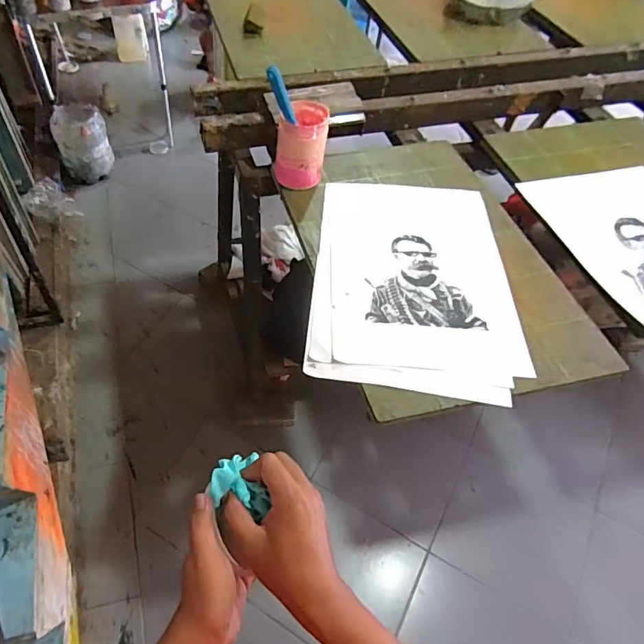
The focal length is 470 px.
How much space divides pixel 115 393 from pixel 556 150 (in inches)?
56.56

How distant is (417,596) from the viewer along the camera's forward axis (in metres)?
1.394

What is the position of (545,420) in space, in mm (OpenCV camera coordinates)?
(798, 370, 1894)

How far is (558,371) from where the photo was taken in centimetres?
76.4

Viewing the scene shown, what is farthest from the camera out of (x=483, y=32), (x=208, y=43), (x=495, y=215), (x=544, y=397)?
(x=208, y=43)

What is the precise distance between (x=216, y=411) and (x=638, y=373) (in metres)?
1.499

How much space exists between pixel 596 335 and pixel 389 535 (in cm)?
90.9

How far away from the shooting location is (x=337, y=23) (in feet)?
4.365

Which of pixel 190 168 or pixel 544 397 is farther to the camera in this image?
pixel 190 168

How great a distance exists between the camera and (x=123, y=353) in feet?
5.295

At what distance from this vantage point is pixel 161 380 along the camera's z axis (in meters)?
1.548

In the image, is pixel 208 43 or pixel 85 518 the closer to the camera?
pixel 85 518

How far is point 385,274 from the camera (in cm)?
82.2

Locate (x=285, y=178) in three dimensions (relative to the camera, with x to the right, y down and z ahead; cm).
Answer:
(-7.9, -27.7, 91.9)

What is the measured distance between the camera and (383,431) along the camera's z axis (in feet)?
5.068

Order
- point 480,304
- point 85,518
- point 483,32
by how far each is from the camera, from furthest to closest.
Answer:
point 483,32 → point 85,518 → point 480,304

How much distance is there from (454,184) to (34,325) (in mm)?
1400

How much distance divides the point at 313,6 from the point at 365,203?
78.2 centimetres

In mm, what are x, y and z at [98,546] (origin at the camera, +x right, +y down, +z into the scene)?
(-665, 667, 1281)

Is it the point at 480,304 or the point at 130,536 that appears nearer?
the point at 480,304

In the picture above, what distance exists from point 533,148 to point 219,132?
2.155 feet

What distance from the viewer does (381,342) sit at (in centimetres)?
74.7

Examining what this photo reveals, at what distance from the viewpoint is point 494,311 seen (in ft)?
2.644
